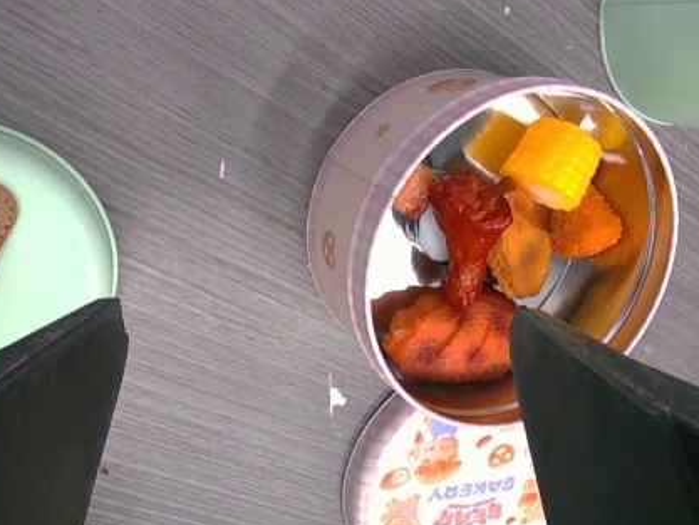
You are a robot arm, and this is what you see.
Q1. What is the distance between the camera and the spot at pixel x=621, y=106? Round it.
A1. 23 cm.

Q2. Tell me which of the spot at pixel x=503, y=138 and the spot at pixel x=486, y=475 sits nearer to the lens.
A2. The spot at pixel x=503, y=138.

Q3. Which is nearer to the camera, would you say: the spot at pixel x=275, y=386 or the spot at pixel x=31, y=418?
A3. The spot at pixel x=31, y=418.

